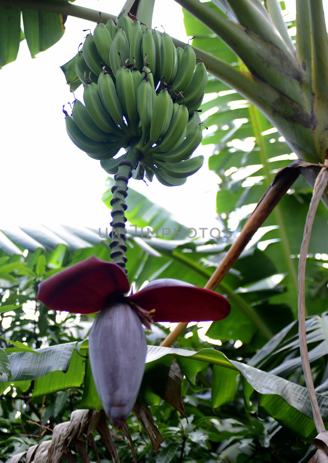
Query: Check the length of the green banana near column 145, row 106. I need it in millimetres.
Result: Around 119 millimetres
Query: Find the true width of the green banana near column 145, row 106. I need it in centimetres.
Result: Around 2.8 centimetres
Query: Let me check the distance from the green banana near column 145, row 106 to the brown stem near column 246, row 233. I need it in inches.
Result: Around 20.0 inches
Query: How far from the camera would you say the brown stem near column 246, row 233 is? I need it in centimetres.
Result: Around 139.0 centimetres
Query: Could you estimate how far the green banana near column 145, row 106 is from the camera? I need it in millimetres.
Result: Around 1005 millimetres
